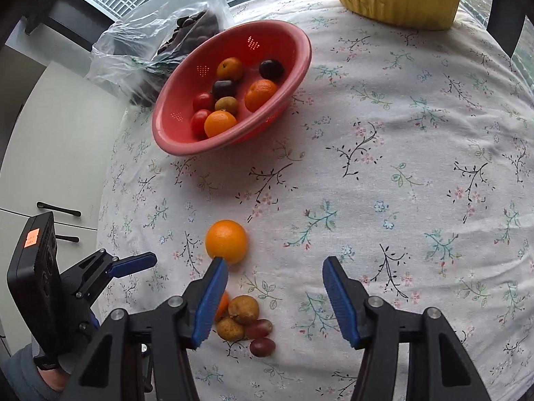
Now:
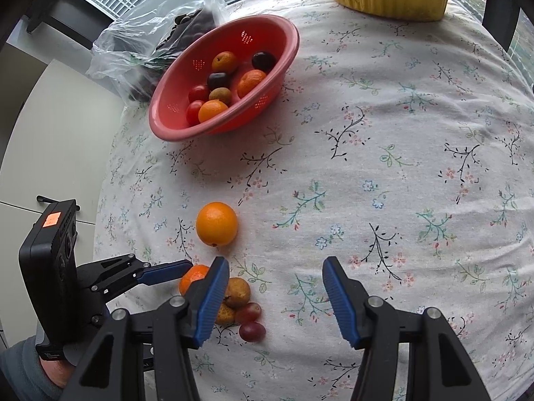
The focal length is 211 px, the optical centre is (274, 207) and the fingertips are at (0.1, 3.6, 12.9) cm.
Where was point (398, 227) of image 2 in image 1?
[407, 248]
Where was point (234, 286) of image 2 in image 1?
[243, 305]
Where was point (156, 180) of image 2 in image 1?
[160, 191]
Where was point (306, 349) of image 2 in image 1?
[315, 362]
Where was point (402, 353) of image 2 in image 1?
[404, 361]
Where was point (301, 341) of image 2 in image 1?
[310, 355]
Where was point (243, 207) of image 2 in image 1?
[253, 224]
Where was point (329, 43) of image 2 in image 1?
[338, 52]
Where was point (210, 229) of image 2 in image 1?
[219, 248]
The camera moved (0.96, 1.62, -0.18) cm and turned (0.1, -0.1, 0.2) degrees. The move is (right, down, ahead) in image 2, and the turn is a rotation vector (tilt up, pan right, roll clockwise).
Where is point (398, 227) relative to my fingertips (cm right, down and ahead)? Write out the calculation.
Same point in image 1: (407, 248)
Lens distortion: too large to triangulate
Estimated depth ≈ 14.2 cm
Right of the camera ≈ 9.6 cm
Down from the camera ≈ 1.6 cm
From the fingertips = (right, down, depth) - fingertips = (9.6, 1.6, 14.2) - (0.1, 3.6, 12.9) = (9.5, -2.0, 1.3) cm
Would the fingertips close on that exact spot? no
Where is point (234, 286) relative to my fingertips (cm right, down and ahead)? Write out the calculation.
Same point in image 1: (243, 305)
Lens distortion: too large to triangulate
Estimated depth ≈ 16.4 cm
Right of the camera ≈ -3.3 cm
Down from the camera ≈ 6.5 cm
From the fingertips = (right, down, depth) - fingertips = (-3.3, 6.5, 16.4) - (0.1, 3.6, 12.9) = (-3.4, 2.9, 3.5) cm
Would the fingertips close on that exact spot? no
